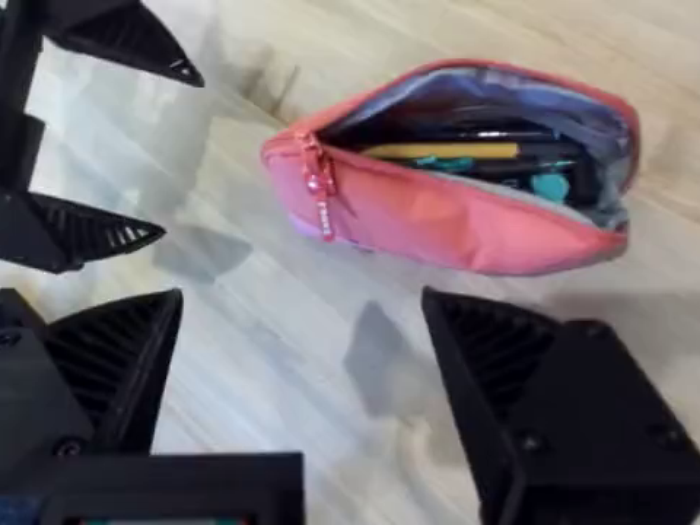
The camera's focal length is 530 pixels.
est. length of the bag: 0.215 metres
